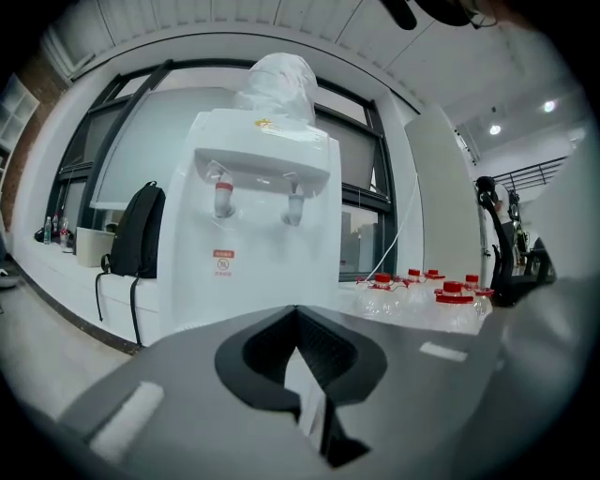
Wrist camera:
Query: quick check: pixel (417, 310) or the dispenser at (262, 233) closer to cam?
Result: dispenser at (262, 233)
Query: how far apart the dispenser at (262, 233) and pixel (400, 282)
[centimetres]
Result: 57.8
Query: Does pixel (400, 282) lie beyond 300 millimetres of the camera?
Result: yes
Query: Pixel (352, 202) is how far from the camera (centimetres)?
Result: 108.3
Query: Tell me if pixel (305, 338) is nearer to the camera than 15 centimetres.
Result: yes
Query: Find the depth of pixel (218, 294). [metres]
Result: 0.206
